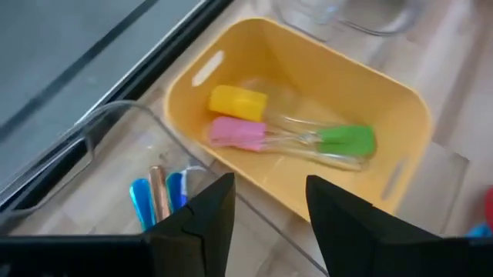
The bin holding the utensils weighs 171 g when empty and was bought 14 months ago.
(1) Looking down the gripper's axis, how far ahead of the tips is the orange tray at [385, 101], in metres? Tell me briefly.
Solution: About 0.137 m.
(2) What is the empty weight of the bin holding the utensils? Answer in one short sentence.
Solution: The bin weighs 171 g when empty.
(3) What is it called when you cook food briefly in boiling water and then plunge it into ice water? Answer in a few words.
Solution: Blanching
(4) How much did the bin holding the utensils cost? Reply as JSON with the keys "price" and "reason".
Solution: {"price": null, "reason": "The photo doesn't show what the bin cost, so I can't tell."}
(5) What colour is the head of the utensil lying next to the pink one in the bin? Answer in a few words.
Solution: Bright green
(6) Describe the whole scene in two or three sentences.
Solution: A plastic bin sits on a pale wood-look surface, holding a few brightly coloured utensils with clear handles. Clear containers stand around it, and some slim, shiny objects can be seen near one of them. Two dark gripper fingers reach in from the bottom of the view.
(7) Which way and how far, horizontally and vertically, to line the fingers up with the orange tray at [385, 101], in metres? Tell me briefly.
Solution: Jog 0.118 m to the right and 0.011 m up.
